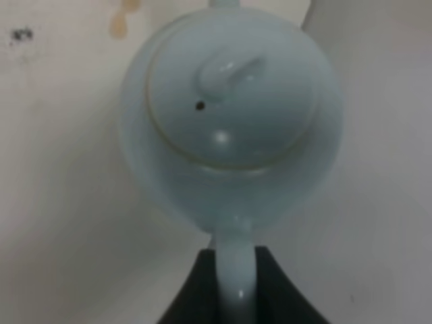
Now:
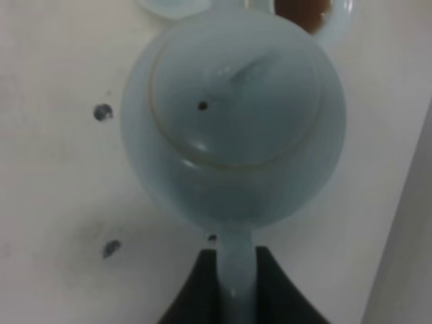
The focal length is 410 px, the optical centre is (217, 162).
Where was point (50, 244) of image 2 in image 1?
out of view
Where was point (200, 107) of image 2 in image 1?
moved
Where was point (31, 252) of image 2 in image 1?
out of view
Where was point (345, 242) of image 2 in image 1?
[156, 243]
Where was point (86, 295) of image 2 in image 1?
out of view
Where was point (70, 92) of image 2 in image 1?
out of view
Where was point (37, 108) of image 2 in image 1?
out of view
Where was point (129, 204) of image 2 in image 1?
out of view
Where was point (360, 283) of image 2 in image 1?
[168, 295]
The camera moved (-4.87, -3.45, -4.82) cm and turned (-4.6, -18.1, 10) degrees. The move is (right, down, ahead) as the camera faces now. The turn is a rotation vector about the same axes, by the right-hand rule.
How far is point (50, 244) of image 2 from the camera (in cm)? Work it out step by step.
In image 1: out of view, so can't triangulate
Depth ≈ 22.1 cm
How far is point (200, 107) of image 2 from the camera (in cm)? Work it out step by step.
In image 1: it moved, so can't triangulate
Depth ≈ 20.5 cm
